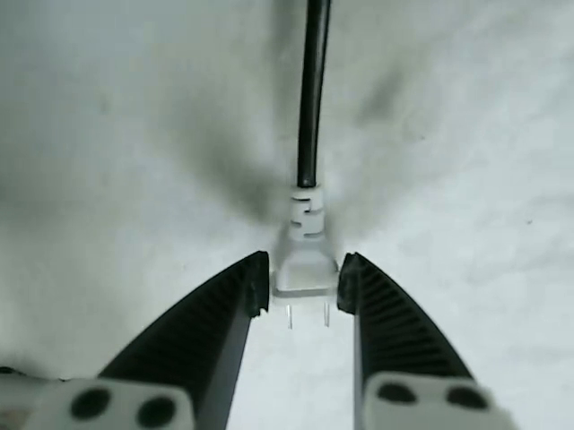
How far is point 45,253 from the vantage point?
14.0 centimetres

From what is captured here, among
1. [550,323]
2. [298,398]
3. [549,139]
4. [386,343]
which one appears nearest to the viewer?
[386,343]

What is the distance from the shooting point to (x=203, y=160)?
122 millimetres

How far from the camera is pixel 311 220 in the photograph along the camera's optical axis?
0.123 m

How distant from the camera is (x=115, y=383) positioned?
2.99 inches

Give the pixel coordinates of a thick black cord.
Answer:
(311, 89)

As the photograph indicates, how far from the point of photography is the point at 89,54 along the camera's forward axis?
4.31 inches

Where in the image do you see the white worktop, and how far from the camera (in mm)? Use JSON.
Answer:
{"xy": [108, 135], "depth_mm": 120}

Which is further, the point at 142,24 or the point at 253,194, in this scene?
the point at 253,194

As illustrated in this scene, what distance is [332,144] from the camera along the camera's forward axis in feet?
0.388

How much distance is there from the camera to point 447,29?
0.103 meters

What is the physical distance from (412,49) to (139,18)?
71mm

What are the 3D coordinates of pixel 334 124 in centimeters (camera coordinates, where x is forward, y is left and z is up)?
(11.6, -1.5, 2.4)

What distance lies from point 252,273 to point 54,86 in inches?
3.02

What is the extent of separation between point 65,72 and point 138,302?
8.1 cm

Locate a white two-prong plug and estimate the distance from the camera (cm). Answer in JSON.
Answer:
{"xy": [306, 263], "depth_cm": 12.5}

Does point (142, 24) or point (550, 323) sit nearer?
point (142, 24)

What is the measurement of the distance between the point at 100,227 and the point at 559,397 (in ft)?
0.613

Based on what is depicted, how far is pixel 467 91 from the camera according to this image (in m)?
0.110

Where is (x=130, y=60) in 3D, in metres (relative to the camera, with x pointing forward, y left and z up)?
(0.110, 0.041, 0.040)
